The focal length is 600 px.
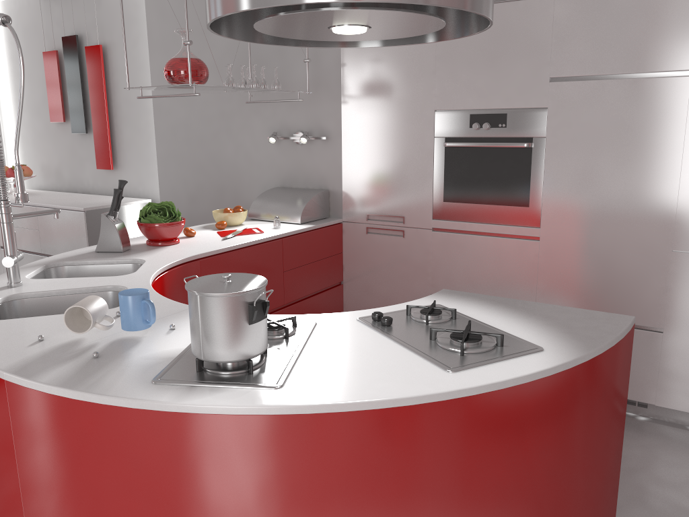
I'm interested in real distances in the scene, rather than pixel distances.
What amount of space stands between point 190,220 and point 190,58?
1907mm

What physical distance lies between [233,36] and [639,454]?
2430mm

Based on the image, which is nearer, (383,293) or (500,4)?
(500,4)

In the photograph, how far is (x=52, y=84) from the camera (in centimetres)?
524

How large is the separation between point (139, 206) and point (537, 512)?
4.00m

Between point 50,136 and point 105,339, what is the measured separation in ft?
15.1

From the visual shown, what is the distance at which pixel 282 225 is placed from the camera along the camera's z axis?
3466mm

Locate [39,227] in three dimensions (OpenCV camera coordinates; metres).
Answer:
(-2.38, -0.24, 4.65)

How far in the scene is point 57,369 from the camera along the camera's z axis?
1.41 m

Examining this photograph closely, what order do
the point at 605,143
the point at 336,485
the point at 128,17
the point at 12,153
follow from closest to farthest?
the point at 336,485 → the point at 605,143 → the point at 128,17 → the point at 12,153

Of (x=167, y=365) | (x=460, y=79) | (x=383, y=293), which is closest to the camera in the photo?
(x=167, y=365)

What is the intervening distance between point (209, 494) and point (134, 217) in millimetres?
3774

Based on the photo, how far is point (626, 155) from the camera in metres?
2.77

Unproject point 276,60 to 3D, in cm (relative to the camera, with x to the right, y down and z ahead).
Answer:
(-43, -124, 373)

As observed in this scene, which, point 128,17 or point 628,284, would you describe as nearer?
point 628,284

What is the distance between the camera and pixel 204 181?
426cm

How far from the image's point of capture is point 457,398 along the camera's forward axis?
1286 mm

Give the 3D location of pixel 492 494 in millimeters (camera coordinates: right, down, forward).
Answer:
(343, 545, 1379)

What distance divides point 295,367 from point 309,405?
7.9 inches

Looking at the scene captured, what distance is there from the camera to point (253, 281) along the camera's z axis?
138 centimetres

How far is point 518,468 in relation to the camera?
4.59 feet

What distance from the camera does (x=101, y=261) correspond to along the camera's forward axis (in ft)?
8.50

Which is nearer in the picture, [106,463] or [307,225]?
[106,463]
